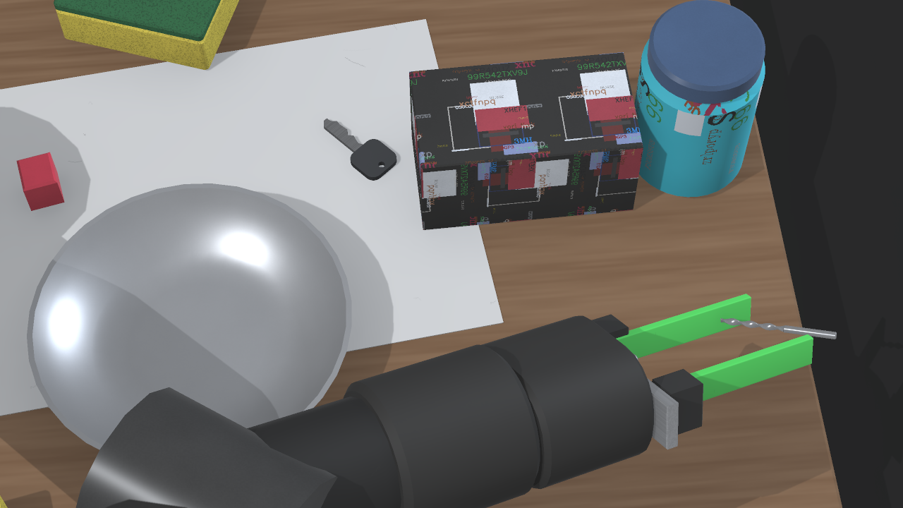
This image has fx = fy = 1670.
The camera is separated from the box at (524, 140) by 913 millimetres.
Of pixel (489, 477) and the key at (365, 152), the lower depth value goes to pixel (489, 477).
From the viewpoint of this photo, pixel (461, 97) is 928 millimetres away.
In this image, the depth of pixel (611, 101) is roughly 926 millimetres.
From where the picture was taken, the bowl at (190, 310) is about 928 millimetres away.
